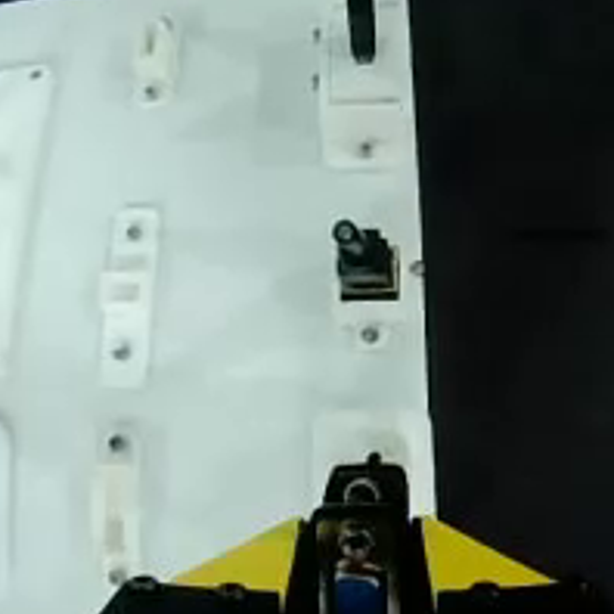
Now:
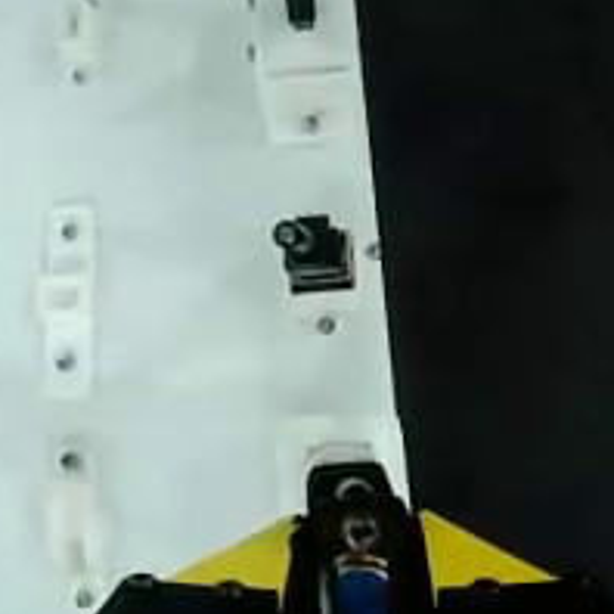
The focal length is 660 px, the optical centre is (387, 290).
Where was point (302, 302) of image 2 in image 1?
[349, 310]
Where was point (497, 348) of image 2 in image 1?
[525, 365]
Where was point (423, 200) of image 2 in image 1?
[464, 226]
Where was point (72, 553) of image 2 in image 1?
[111, 531]
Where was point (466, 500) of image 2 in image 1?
[486, 503]
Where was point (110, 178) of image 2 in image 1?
[175, 186]
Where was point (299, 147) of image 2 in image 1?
[352, 171]
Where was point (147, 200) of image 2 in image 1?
[209, 209]
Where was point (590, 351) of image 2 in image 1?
[611, 373]
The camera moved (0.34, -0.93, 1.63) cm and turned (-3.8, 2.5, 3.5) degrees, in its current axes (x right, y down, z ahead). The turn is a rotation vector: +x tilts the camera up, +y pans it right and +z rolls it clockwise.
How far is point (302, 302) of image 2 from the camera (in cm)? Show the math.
Match in image 1: (349, 310)
Lens distortion: small
Corrected for the turn = (349, 310) rotated by (3.8, -2.5, -3.5) degrees = (320, 269)
Disparity in y = 269 - 302 = -33 px
Pixels from centre = 269 - 290 = -21 px
Depth = (focal length * move down - pixels from centre * move ahead) / disparity = (660 * (-0.93) - (-21) * 1.63) / (-33) = (-613.8 - (-34.23)) / (-33) = -579.57 / (-33) = 17.6 cm
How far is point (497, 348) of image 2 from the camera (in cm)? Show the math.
Match in image 1: (525, 365)
Lens distortion: small
Corrected for the turn = (525, 365) rotated by (3.8, -2.5, -3.5) degrees = (498, 313)
Disparity in y = 313 - 348 = -35 px
Pixels from centre = 313 - 290 = 23 px
Depth = (focal length * move down - pixels from centre * move ahead) / disparity = (660 * (-0.93) - 23 * 1.63) / (-35) = (-613.8 - 37.49) / (-35) = -651.29 / (-35) = 18.6 cm
